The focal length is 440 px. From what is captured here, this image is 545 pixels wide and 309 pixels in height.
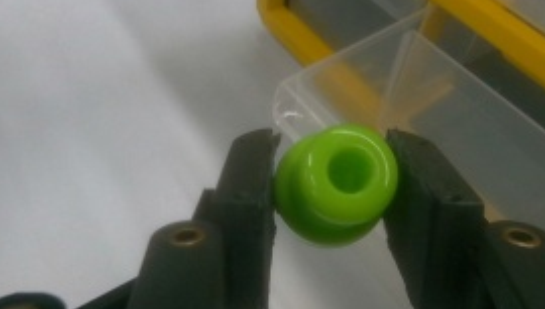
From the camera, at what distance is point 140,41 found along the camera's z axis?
32.9 centimetres

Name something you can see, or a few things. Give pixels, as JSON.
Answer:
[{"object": "green spool", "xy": [338, 184]}]

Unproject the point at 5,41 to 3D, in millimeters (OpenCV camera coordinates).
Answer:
(-194, -82, 321)

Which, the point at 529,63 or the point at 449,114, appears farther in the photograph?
the point at 449,114

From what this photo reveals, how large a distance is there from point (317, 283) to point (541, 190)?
0.118 m

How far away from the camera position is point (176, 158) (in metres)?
0.271

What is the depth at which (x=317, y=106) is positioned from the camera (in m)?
0.162

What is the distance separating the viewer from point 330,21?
0.938 ft

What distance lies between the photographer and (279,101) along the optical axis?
0.172 metres

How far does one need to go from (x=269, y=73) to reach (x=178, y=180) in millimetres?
105

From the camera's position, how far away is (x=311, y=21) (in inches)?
11.89

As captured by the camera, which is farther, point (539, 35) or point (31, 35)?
point (31, 35)

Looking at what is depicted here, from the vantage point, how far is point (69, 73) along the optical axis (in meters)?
0.307

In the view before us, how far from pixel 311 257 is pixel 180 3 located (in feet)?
0.772

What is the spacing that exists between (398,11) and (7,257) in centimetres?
23.5

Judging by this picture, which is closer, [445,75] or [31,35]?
[445,75]

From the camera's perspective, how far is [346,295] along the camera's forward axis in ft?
0.746

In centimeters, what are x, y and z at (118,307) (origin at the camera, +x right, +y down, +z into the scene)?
(-2.3, 2.2, 6.6)
